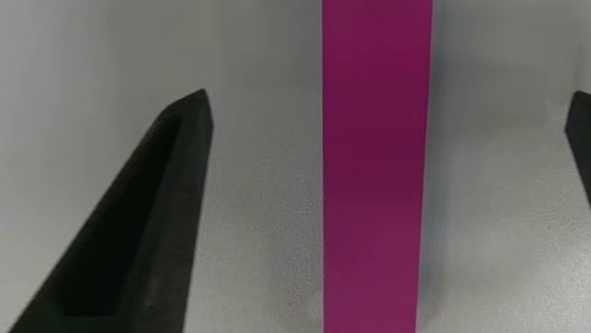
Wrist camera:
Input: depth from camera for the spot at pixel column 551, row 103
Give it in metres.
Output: 0.127 metres.
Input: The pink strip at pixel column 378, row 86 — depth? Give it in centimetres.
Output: 11.2 centimetres.
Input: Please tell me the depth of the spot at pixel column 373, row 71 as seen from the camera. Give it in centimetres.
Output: 11.1 centimetres.
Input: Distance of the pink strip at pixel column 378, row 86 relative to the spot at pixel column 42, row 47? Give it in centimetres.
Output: 7.7 centimetres.
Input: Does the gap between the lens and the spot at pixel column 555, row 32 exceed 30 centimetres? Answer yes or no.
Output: No.
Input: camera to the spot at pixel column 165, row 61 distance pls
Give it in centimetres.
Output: 13.8 centimetres.
